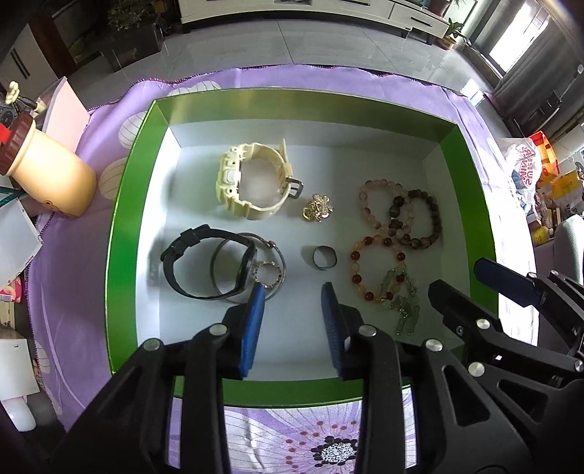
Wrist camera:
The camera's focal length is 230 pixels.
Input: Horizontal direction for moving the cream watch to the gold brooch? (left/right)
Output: right
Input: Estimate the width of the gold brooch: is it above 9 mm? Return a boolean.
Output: true
